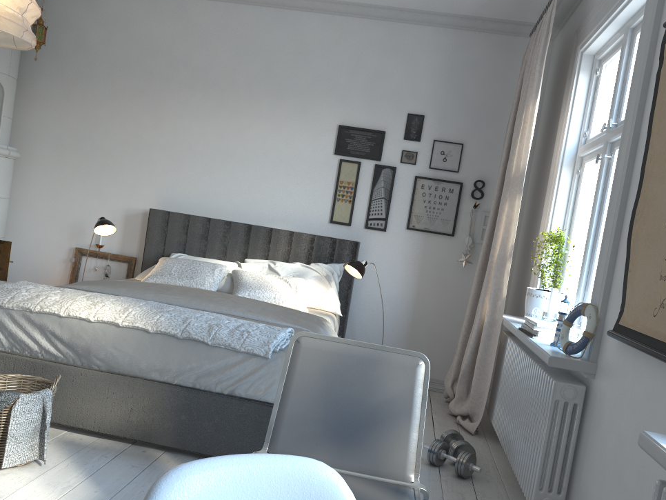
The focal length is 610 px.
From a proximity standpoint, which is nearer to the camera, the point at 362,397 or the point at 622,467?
the point at 362,397

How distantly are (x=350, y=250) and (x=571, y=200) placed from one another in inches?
65.7

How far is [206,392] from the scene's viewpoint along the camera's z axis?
8.79 ft

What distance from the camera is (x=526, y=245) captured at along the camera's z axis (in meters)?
4.29

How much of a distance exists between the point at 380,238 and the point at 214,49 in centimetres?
201

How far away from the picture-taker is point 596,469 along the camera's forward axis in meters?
2.23

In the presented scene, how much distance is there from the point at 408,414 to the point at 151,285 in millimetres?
2316

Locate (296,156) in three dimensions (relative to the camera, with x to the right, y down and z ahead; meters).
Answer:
(-0.29, -0.73, 4.83)

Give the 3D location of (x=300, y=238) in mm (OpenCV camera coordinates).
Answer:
(-245, -89, 4673)

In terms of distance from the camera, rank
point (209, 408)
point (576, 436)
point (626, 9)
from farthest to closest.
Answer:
point (626, 9) → point (209, 408) → point (576, 436)

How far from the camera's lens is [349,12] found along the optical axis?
15.5ft

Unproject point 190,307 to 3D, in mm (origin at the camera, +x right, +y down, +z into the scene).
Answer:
(-809, 329, 3464)

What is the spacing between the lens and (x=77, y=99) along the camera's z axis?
16.6 feet

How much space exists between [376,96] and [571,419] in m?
3.01

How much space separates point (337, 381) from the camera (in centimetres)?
178

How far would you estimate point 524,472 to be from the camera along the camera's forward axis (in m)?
2.68

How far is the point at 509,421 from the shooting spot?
3153mm

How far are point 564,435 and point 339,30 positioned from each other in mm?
3497

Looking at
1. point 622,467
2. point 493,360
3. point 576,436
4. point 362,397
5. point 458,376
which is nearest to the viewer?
point 362,397

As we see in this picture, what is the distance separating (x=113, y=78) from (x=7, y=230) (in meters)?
1.56

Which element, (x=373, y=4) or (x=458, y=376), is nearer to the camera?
(x=458, y=376)

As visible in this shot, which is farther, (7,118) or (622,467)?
(7,118)

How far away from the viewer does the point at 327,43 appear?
4794 millimetres
